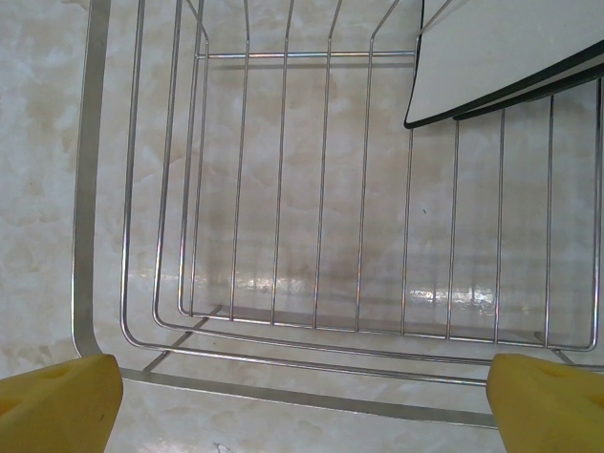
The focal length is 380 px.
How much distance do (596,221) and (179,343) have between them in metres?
0.32

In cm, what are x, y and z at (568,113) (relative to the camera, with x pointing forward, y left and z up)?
(26.5, -18.9, 8.1)

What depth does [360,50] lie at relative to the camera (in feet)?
0.96

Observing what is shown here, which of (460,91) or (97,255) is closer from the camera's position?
(460,91)

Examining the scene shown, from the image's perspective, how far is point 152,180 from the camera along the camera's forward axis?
0.31 m

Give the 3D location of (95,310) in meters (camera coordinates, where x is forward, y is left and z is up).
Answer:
(0.313, 0.174, -0.071)

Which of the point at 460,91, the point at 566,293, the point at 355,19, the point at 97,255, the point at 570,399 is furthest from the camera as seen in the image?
the point at 97,255

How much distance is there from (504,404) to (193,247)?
255mm

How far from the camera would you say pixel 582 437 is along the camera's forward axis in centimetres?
6.4

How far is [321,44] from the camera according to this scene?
0.973 feet

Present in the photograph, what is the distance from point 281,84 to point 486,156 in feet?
0.54

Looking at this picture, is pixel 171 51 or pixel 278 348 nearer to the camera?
pixel 278 348

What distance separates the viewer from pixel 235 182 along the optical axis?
301mm

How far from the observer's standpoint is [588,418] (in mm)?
63

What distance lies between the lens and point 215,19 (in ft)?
1.02

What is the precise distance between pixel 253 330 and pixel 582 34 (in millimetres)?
259

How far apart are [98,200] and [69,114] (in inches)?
3.26

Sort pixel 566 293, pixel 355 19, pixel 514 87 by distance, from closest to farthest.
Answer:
pixel 514 87 → pixel 566 293 → pixel 355 19

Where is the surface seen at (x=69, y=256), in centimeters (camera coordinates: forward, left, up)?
(32.0, 20.0, -2.6)

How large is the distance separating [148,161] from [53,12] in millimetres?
168

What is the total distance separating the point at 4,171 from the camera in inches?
13.19

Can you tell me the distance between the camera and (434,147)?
27.8 centimetres

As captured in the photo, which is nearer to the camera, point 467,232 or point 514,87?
point 514,87
